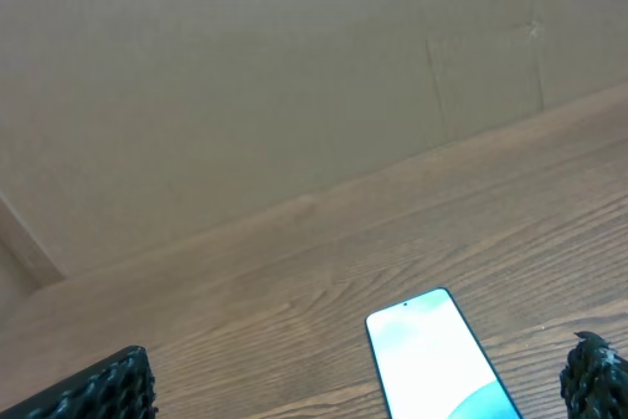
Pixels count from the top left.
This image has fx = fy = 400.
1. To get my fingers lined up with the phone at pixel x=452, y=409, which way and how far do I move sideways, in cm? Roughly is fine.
7 to the right
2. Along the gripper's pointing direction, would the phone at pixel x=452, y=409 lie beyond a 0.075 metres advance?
yes
